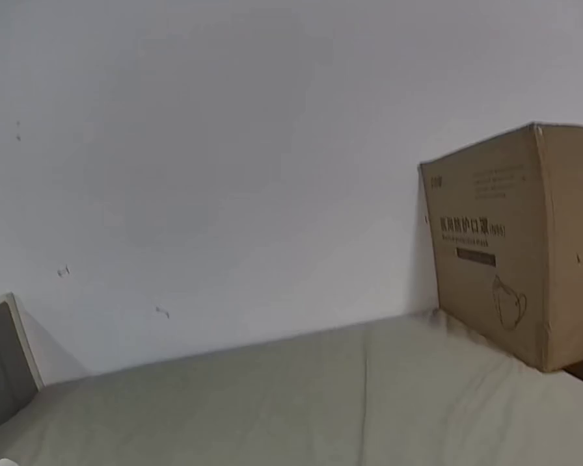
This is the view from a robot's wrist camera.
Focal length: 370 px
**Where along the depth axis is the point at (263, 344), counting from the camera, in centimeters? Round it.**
113 cm

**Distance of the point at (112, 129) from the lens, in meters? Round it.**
1.15 m

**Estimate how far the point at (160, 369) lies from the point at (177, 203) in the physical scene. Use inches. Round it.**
21 in

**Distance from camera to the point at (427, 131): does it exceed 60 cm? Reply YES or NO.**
YES

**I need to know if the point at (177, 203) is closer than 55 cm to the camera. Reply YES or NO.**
NO

